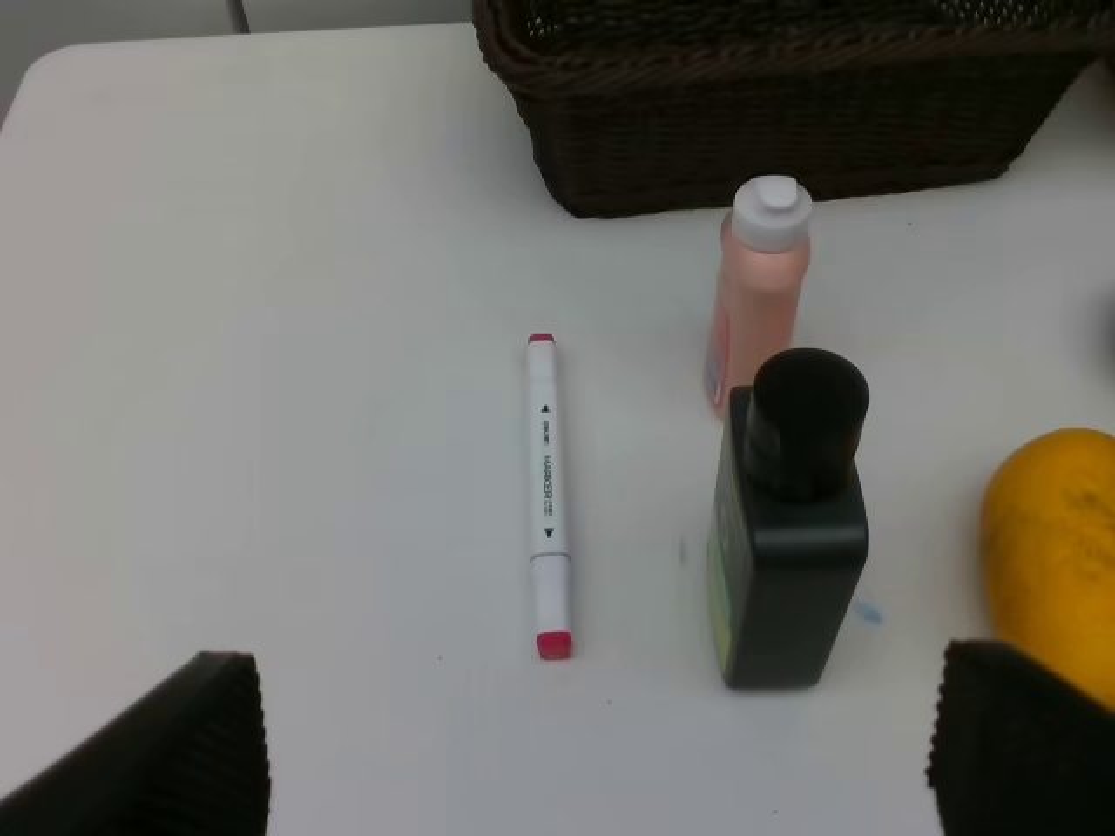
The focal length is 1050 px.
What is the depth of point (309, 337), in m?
0.488
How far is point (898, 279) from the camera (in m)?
0.504
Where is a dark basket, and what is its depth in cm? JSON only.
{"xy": [784, 89], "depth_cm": 46.2}
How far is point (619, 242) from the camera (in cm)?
52.3
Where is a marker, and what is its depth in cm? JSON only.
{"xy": [549, 497], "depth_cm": 41.5}
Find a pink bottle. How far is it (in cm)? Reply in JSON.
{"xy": [762, 288], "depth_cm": 38.7}
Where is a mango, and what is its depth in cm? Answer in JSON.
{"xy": [1054, 542], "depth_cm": 35.4}
